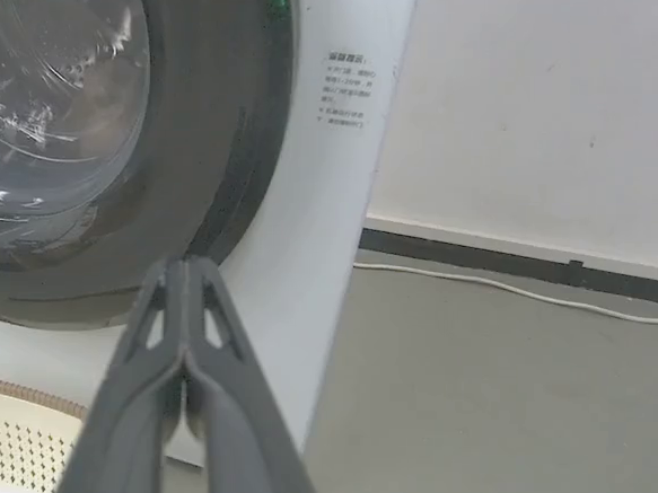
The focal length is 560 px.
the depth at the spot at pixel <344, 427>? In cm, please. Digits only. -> 73.9
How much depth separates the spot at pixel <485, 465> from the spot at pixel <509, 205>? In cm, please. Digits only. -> 27.1
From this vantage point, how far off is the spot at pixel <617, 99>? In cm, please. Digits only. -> 90.3
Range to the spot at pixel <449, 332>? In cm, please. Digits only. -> 92.8
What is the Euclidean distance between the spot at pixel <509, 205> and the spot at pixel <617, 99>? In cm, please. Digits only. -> 20.8
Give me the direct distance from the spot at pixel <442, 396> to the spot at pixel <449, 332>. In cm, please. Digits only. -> 13.5
